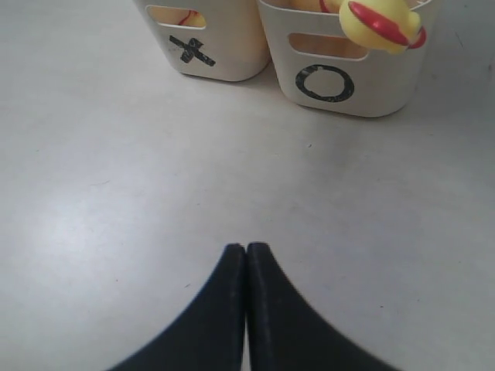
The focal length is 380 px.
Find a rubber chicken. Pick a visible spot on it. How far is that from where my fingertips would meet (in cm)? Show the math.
Where the fingertips would meet: pixel (244, 272), depth ≈ 12.0 cm
Rubber chicken: pixel (382, 25), depth ≈ 22.0 cm
Forward = object depth - fingertip depth = 22.0 - 12.0 = 10.0 cm
Right of the fingertips ≈ 7.8 cm
Down from the fingertips ≈ -11.5 cm
Distance = √(forward² + right² + down²) = √(10.0² + 7.8² + (-11.5)²) = 17.1 cm
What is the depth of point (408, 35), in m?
0.231
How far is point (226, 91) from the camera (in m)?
0.511
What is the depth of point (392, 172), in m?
0.392
